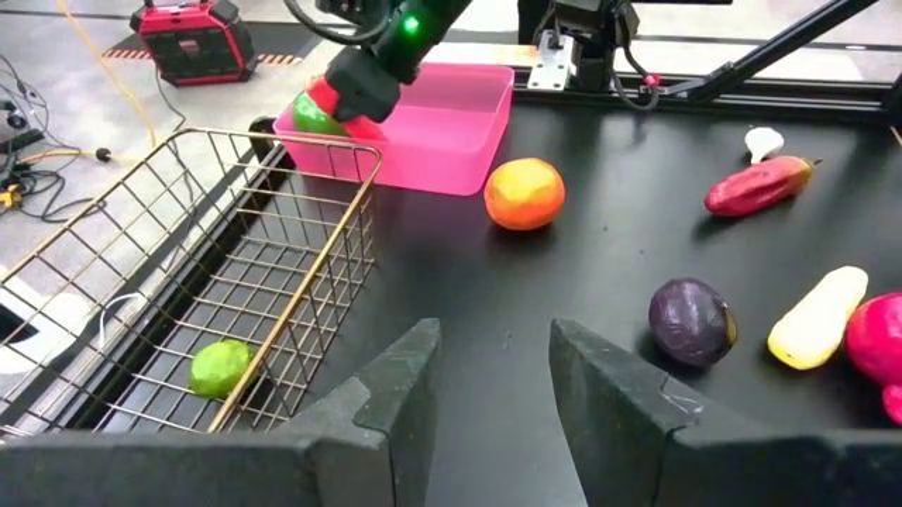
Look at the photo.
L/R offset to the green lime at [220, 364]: 19.3 cm to the left
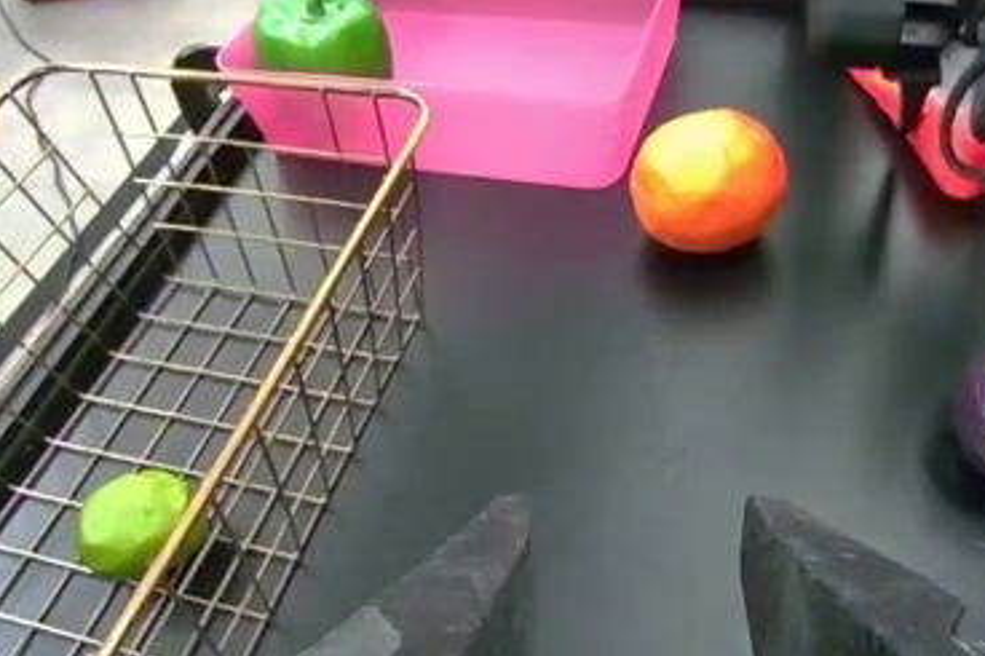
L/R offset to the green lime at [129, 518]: 18.7 cm to the left
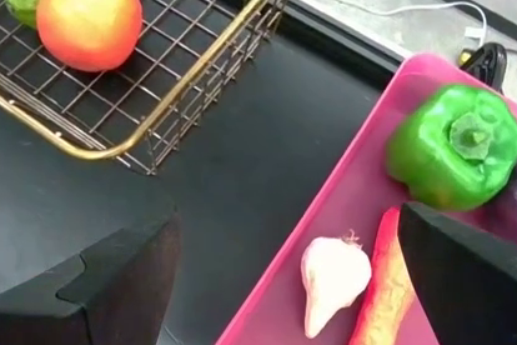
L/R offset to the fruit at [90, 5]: 12.7 cm to the left
